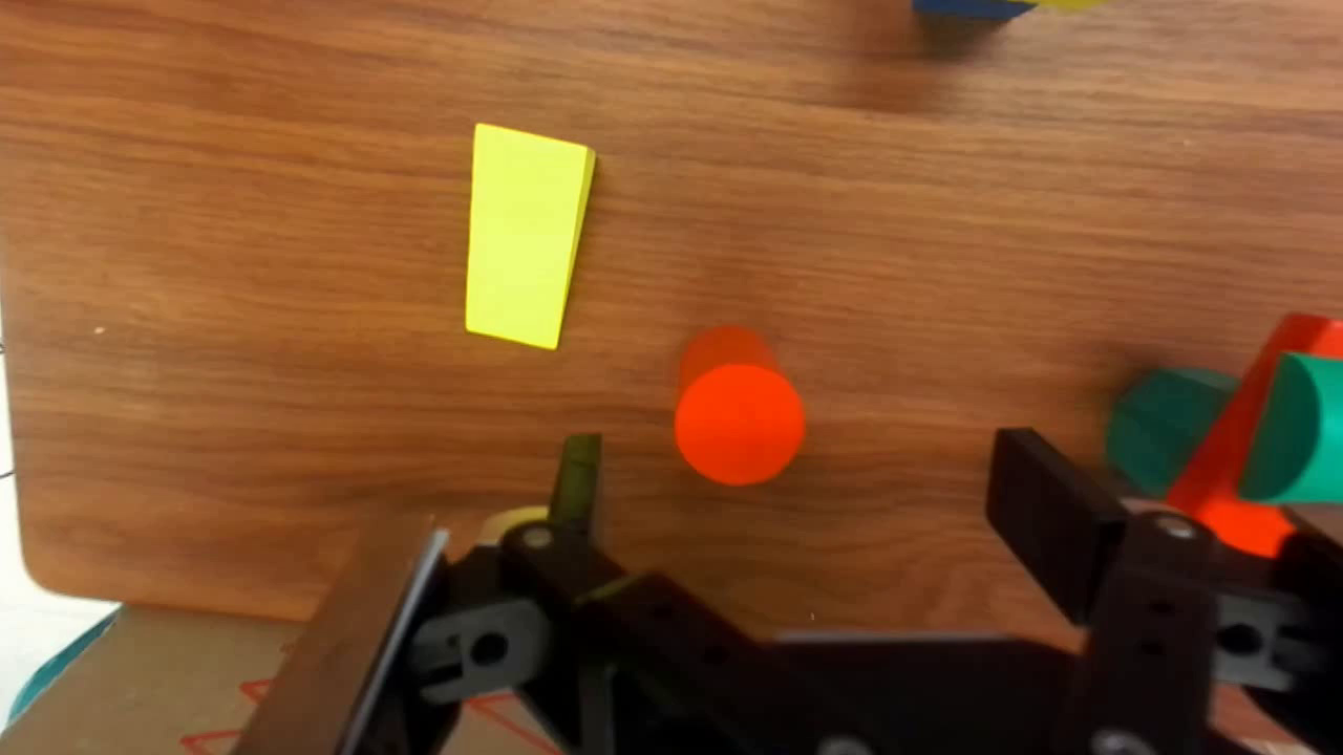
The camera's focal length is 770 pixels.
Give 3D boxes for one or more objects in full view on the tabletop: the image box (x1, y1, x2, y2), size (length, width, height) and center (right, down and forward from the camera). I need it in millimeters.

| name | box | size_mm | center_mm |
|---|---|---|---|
| yellow wooden block | [465, 124, 596, 349] | [62, 32, 27] | [-43, -39, 227] |

